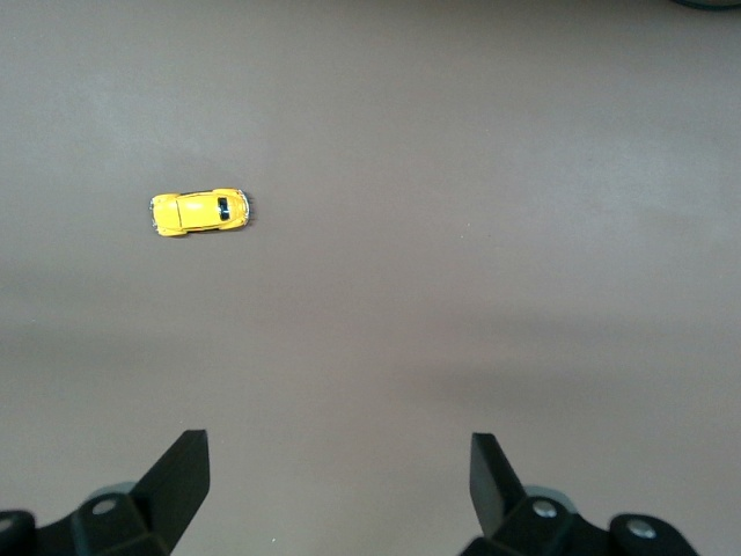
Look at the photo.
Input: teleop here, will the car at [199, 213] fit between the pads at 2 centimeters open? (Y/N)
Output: N
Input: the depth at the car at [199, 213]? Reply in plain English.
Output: Depth: 48.7 centimeters.
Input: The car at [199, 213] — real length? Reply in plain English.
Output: Estimated 10.7 centimeters.
